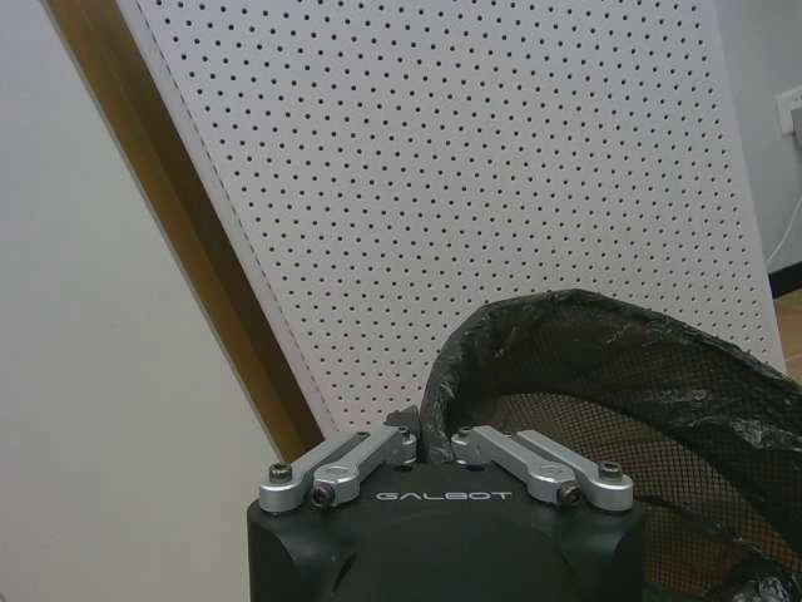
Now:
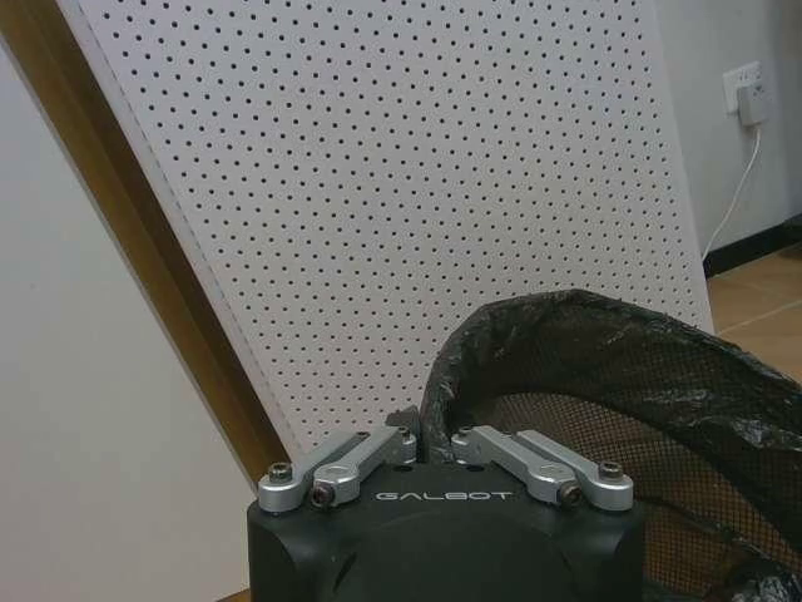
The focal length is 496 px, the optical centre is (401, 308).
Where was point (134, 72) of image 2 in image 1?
[198, 91]
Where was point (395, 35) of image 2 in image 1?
[451, 48]
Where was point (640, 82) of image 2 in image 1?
[701, 88]
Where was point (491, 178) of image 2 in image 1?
[547, 188]
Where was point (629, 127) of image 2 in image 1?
[690, 134]
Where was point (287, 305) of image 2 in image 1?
[342, 317]
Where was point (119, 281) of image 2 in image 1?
[179, 294]
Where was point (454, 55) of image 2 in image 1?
[510, 65]
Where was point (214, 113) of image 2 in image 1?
[275, 129]
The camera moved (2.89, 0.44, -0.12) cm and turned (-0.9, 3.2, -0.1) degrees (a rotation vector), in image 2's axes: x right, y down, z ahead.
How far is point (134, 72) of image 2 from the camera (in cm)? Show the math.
In image 1: (198, 91)
Lens distortion: small
With the camera's turn undone = (198, 91) rotated by (0.9, -3.2, 0.1) degrees = (164, 76)
Disparity in x = 164 - 134 = 30 px
Pixels from centre = 164 - 401 = -237 px
Depth = (focal length · move right - pixels from centre · move ahead) / disparity = (496 · 2.89 - (-237) · (-0.12)) / 30 = (1433.44 - 28.44) / 30 = 1405 / 30 = 46.8 cm
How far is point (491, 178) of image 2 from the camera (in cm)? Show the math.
In image 1: (547, 188)
Lens distortion: small
With the camera's turn undone = (547, 188) rotated by (0.9, -3.2, 0.1) degrees = (518, 182)
Disparity in x = 518 - 491 = 27 px
Pixels from centre = 518 - 401 = 117 px
Depth = (focal length · move right - pixels from centre · move ahead) / disparity = (496 · 2.89 - 117 · (-0.12)) / 27 = (1433.44 - (-14.04)) / 27 = 1447.48 / 27 = 53.6 cm
